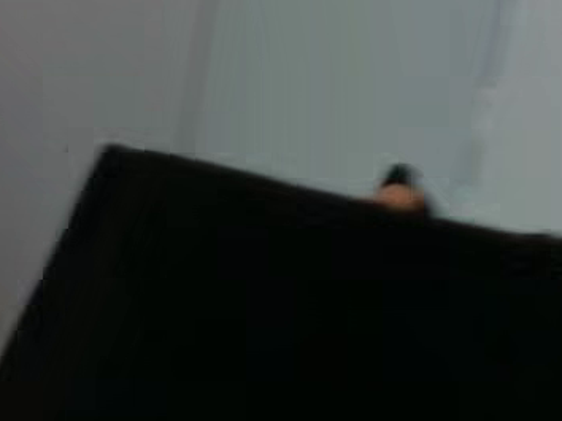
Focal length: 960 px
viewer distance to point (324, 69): 703 mm.
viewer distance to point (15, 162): 511 mm.
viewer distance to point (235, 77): 631 mm.
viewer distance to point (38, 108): 514 mm.
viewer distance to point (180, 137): 604 mm.
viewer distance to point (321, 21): 685 mm.
